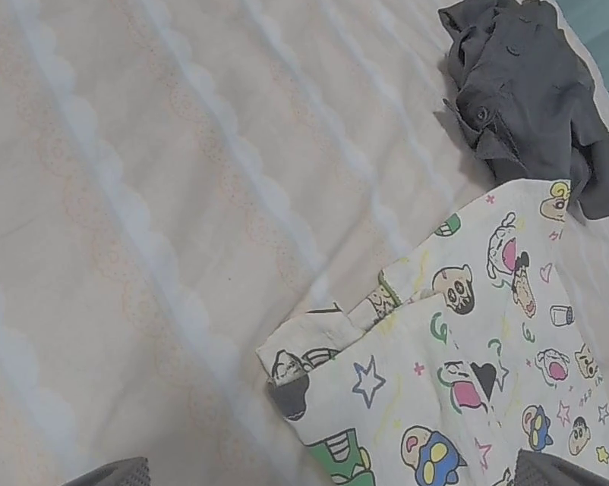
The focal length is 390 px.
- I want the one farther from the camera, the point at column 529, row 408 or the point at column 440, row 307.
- The point at column 529, row 408
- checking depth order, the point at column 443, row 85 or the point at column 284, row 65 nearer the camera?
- The point at column 284, row 65
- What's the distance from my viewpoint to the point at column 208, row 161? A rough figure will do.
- About 21 cm
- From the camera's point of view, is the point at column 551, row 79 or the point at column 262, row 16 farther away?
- The point at column 551, row 79
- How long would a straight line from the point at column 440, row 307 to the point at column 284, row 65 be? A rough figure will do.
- About 20 cm
